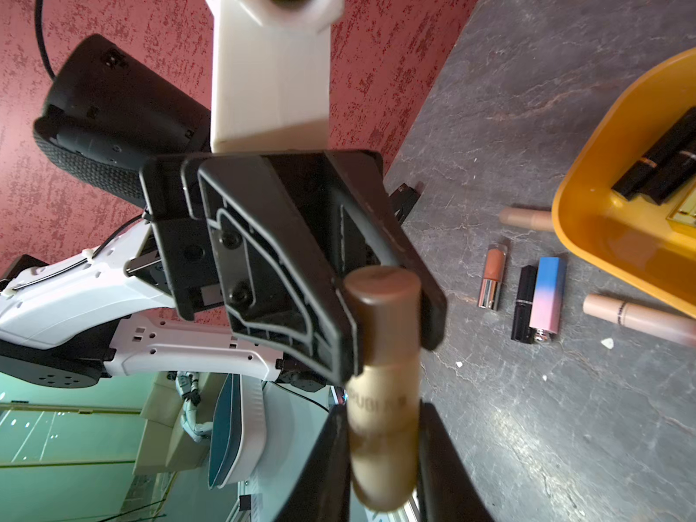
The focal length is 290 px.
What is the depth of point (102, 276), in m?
0.223
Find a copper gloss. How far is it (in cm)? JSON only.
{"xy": [494, 275], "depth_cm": 34.6}
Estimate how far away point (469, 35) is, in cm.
57.0
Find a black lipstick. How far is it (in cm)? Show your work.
Pixel: (525, 303)
Edge pixels: (522, 342), (532, 265)
Span in pixels = sqrt((532 - 522)^2 + (342 - 265)^2) = 78 px
Real span ≈ 7.6 cm
Depth = focal length * real span / span in pixels = 290 * 7.6 / 78 = 28.3 cm
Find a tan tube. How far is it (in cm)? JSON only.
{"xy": [525, 218], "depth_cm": 33.7}
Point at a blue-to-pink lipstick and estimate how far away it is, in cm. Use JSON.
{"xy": [549, 294], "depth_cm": 28.8}
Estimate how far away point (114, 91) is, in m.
0.139
